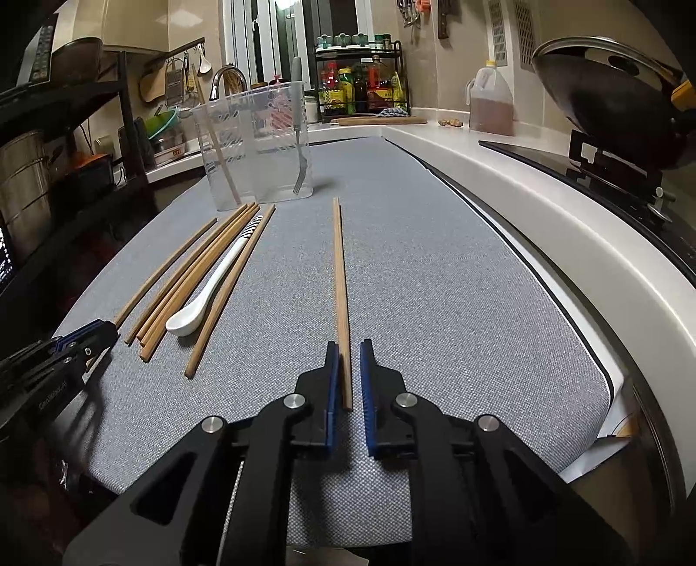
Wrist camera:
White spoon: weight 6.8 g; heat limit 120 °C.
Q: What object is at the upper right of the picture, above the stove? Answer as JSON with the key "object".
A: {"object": "wok"}
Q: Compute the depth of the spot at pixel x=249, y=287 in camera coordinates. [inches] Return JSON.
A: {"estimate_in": 7.3}
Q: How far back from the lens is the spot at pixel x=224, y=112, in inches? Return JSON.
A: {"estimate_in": 10.2}
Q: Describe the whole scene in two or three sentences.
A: A robot gripper is positioned over a grey fabric-like surface in a kitchen, with a wooden chopstick between its jaws. More chopsticks and a white spoon lie to the left, near a clear plastic container. A counter with bottles, a stove and a large wok can be seen in the background.
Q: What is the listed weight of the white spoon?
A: 6.8 g
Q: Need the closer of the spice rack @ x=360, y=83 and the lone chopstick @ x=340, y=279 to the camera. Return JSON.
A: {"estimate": "lone chopstick"}
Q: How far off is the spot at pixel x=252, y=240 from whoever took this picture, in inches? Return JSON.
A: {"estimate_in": 9.4}
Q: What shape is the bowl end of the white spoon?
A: A rounded oval
